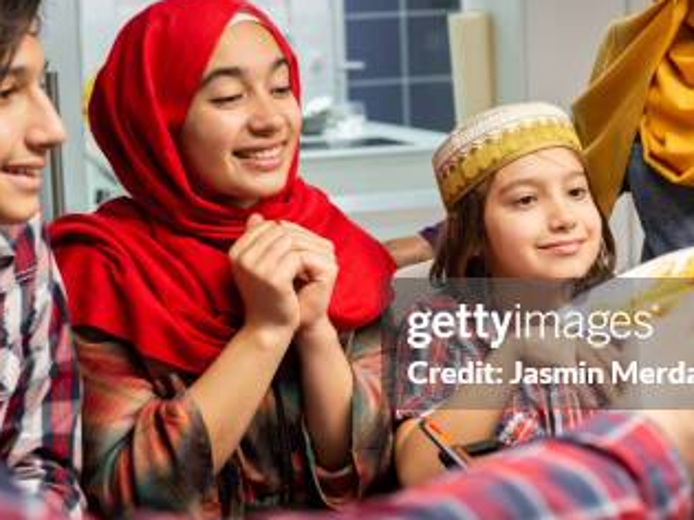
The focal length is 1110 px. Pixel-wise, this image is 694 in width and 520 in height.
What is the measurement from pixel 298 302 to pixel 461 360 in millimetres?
187

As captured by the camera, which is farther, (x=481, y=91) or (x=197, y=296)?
(x=481, y=91)

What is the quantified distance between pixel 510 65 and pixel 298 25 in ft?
9.39

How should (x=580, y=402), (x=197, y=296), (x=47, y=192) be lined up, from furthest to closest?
(x=47, y=192)
(x=197, y=296)
(x=580, y=402)

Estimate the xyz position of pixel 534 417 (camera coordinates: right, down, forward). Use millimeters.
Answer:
(177, 149, 1088)

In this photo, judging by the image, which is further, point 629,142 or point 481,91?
point 481,91

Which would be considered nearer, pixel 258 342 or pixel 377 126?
pixel 258 342

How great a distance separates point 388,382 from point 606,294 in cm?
31

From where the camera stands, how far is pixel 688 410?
28.7 inches

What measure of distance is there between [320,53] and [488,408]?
4533mm

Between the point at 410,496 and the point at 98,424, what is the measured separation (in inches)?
25.4

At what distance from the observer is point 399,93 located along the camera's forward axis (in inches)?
203

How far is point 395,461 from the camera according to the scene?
123cm

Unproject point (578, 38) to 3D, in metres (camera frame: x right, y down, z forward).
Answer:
(0.55, -0.53, 2.67)

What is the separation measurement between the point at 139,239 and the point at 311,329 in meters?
0.24

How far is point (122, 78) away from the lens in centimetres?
131

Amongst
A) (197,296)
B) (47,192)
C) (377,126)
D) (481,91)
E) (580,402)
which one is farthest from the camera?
(377,126)

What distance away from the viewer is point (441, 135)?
11.1 ft

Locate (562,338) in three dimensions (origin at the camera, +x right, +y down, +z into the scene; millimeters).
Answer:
(194, 70, 1033)

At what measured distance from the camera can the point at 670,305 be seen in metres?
1.04

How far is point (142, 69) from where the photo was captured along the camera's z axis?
128cm

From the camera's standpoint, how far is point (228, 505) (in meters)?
1.22

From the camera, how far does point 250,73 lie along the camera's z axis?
126 cm
